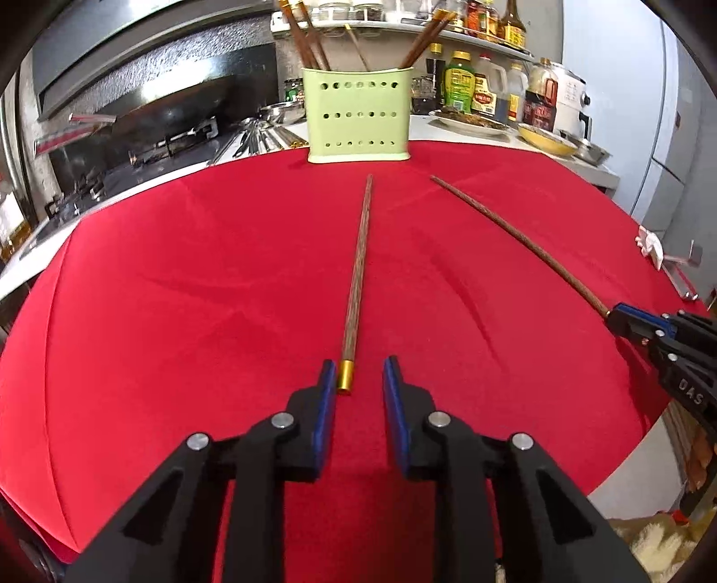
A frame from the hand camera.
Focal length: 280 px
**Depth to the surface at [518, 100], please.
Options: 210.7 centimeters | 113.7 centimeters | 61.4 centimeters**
61.4 centimeters

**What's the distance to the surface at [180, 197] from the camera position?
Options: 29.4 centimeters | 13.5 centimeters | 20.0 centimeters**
29.4 centimeters

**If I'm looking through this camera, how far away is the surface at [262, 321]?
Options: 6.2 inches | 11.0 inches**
6.2 inches

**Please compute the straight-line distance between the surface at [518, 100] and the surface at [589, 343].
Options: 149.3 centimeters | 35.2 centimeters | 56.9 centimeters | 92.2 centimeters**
92.2 centimeters

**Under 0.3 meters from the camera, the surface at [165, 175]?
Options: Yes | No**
No

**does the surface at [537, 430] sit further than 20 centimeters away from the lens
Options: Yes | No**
No

